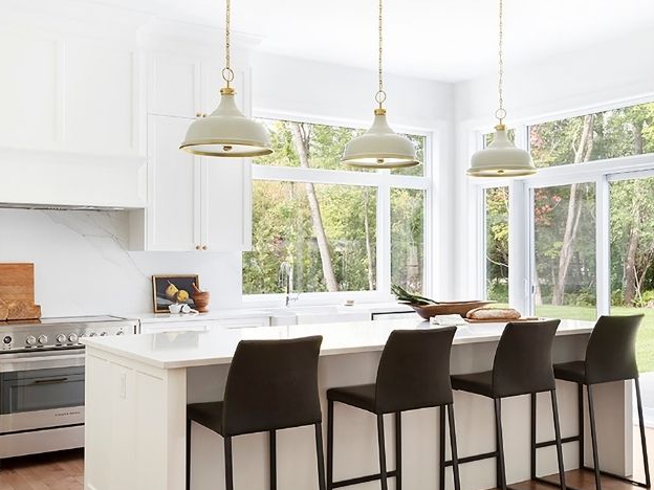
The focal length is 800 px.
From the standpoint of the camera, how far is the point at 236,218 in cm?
612

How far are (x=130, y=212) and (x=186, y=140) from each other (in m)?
2.45

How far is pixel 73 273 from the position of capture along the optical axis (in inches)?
230

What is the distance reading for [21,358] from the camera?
5054 mm

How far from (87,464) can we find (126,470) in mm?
596

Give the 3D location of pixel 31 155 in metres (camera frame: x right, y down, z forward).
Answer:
(-1.87, -0.57, 5.24)

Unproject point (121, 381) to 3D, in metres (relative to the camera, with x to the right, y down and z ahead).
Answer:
(-0.90, 0.60, 3.57)

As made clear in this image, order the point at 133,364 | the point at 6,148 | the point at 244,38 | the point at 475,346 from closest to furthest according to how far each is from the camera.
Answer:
1. the point at 133,364
2. the point at 475,346
3. the point at 6,148
4. the point at 244,38

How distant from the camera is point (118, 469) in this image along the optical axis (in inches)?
142

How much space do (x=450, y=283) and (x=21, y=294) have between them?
397cm

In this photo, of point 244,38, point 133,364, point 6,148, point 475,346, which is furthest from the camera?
point 244,38

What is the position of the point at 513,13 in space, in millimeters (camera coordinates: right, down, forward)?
(1297, -1616, 5556)

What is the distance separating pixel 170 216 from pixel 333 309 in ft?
5.41

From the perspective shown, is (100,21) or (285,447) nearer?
(285,447)

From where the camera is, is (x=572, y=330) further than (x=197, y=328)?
No

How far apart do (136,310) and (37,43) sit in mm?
2002

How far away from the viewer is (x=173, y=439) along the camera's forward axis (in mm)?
3100

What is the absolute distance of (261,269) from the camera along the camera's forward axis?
680 cm

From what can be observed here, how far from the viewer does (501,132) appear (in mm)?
4693

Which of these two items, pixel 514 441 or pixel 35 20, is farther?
pixel 35 20

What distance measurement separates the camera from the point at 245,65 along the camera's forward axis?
6187 mm

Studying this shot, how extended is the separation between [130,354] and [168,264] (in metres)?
2.91

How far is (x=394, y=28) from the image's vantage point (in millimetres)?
5979
